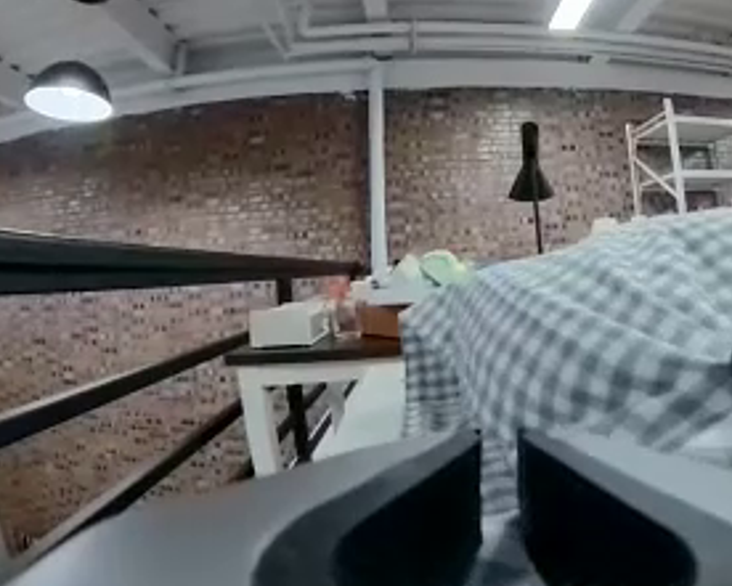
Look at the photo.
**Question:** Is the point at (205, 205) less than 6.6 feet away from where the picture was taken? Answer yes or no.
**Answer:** no

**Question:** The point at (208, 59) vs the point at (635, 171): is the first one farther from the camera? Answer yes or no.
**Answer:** yes

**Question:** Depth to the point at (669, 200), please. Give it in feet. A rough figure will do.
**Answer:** roughly 8 feet

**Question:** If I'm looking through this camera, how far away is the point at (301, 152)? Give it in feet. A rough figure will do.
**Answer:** roughly 10 feet

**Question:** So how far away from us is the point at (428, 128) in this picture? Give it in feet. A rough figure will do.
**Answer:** roughly 10 feet

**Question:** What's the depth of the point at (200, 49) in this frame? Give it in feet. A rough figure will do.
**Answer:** roughly 11 feet

